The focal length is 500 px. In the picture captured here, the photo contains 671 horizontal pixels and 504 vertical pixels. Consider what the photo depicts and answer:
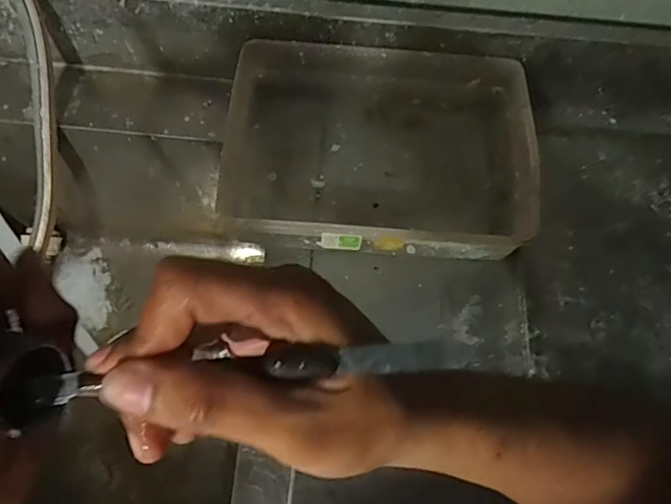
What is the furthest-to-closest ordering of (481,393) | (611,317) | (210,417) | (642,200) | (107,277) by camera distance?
(107,277) → (642,200) → (611,317) → (481,393) → (210,417)

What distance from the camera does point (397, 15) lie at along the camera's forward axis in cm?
45.8

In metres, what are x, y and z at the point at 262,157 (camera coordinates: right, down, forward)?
(-0.072, -0.094, 0.491)

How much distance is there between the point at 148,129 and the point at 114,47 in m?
0.09

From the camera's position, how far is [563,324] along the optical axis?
1.420 feet

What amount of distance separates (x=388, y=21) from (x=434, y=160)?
13.7 cm

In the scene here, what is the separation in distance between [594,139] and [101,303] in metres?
0.69

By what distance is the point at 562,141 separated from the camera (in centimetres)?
50.4

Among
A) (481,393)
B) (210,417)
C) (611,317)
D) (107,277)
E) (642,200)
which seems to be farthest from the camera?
(107,277)

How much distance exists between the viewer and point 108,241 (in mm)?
788

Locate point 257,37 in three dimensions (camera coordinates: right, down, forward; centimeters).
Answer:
(-7.5, -20.6, 47.8)

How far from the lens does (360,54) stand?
48.3 cm

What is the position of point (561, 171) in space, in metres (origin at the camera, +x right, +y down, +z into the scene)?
(0.220, -0.079, 0.484)

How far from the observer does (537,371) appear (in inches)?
16.48

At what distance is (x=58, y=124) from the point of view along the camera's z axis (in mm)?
504

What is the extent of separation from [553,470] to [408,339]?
0.737 ft

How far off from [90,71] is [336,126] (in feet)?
0.90

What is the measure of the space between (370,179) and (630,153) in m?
0.27

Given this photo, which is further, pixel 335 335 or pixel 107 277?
pixel 107 277

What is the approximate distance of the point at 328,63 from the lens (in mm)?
492

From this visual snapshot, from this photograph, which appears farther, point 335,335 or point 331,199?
point 331,199

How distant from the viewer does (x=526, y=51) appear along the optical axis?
47.4 centimetres
